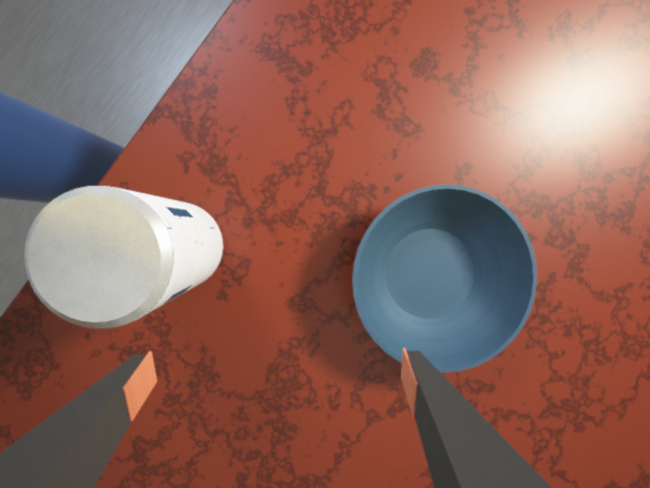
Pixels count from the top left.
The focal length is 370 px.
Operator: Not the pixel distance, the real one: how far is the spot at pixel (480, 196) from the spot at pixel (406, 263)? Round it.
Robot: 0.07 m.
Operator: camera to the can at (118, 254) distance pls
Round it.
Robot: 0.17 m.
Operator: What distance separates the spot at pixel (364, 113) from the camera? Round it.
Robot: 0.30 m.
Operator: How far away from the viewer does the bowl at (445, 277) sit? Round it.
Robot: 0.30 m.
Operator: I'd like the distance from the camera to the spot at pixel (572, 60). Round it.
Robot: 0.30 m.
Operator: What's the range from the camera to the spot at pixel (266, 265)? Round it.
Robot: 0.30 m.
